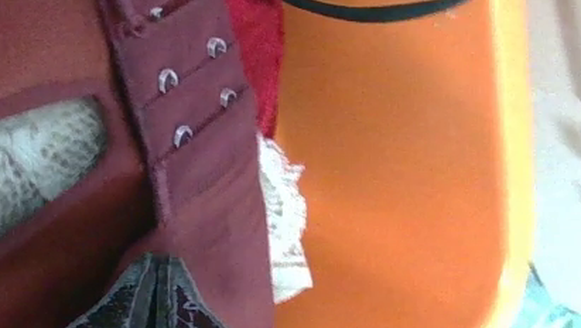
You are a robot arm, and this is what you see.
**Question:** whether the spot at pixel [231, 301] is farther from the viewer than the spot at pixel [284, 38]
**Answer:** No.

**Question:** what's the real distance the spot at pixel [231, 301] to the spot at pixel [55, 102]
**Answer:** 3.2 inches.

**Question:** If I'm looking through this camera, how far away is the spot at pixel [354, 284]?
**Answer:** 10.3 inches.

**Question:** Hey, which is nearer the camera, the spot at pixel [461, 130] or the spot at pixel [243, 38]?
**Answer:** The spot at pixel [243, 38].

**Question:** Find the distance between the spot at pixel [453, 160] and the spot at pixel [461, 130].
**Answer:** 0.5 inches.

**Question:** More than 2.6 inches between the camera and the spot at pixel [55, 102]?
**Answer:** Yes.

